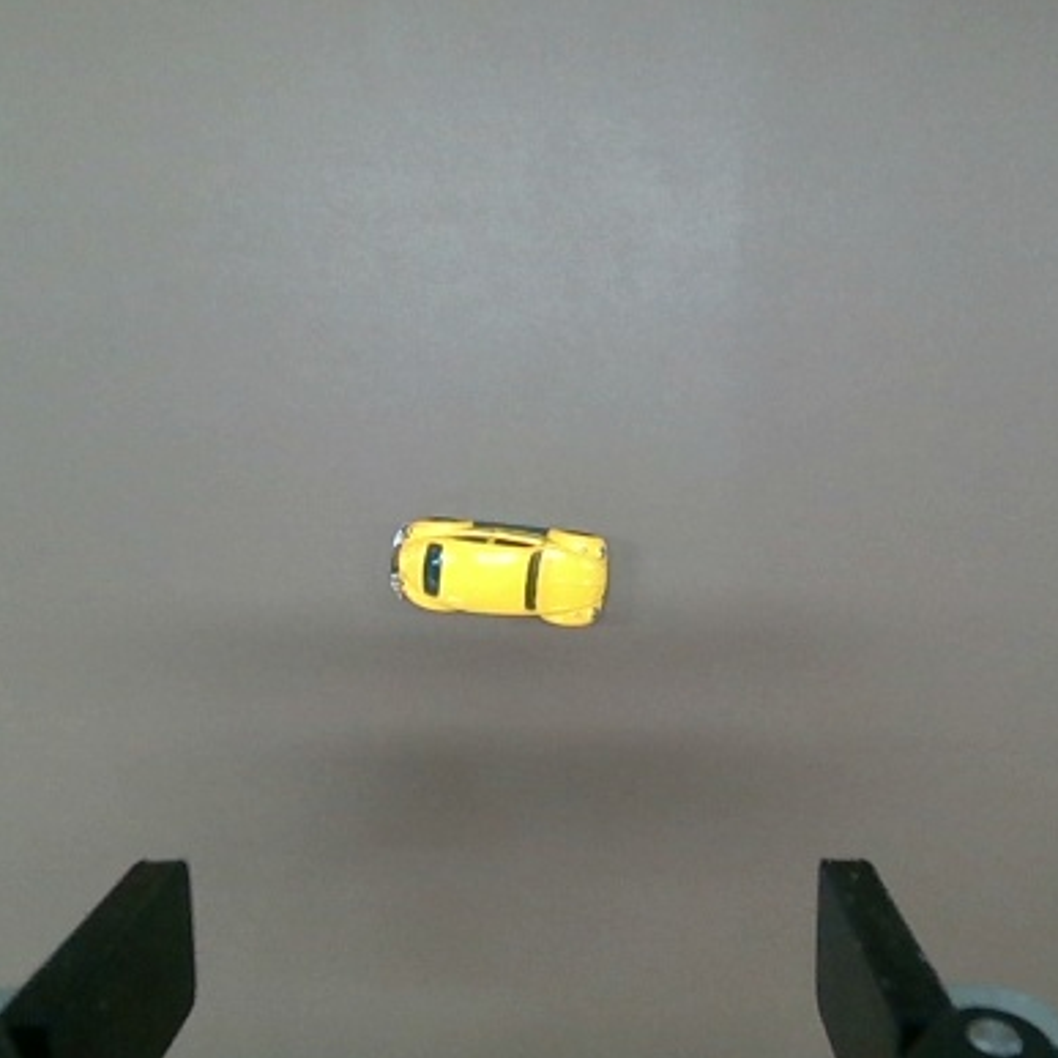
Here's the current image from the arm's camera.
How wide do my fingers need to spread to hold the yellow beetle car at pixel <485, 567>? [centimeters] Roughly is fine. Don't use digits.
Four centimetres

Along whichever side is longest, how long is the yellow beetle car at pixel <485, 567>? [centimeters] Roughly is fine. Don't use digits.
Eleven centimetres

